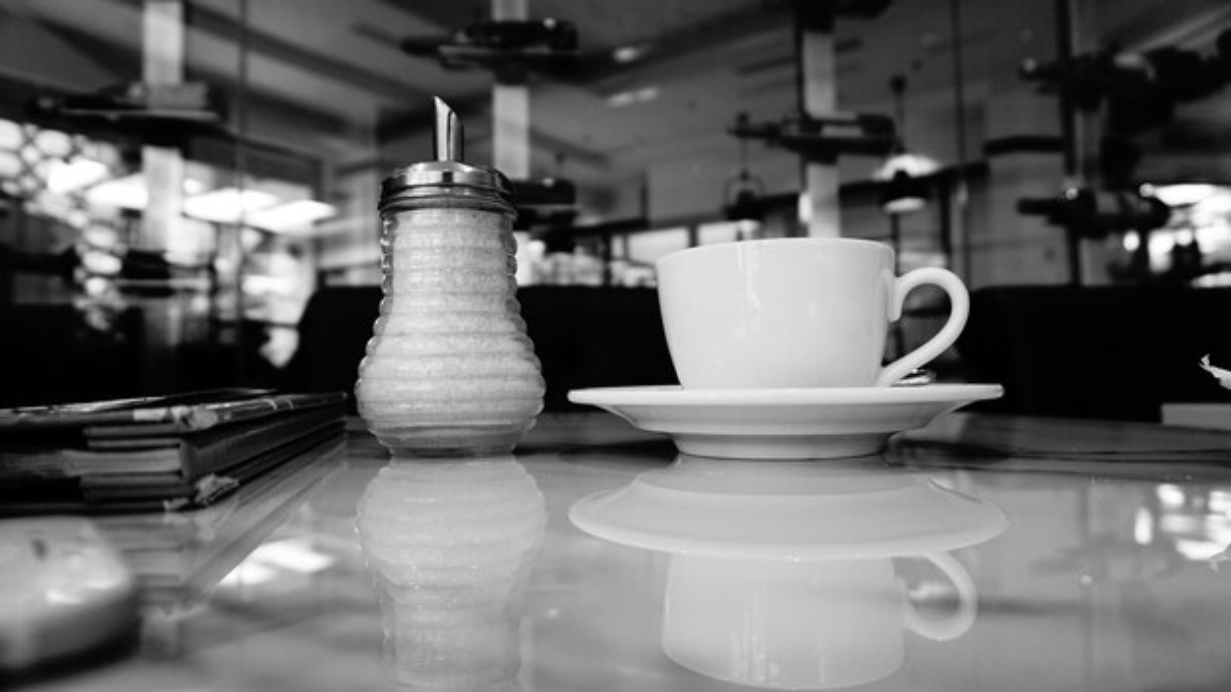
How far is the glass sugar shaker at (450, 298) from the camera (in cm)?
44.1
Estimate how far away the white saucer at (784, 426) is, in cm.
41.1
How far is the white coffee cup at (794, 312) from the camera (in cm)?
46.3
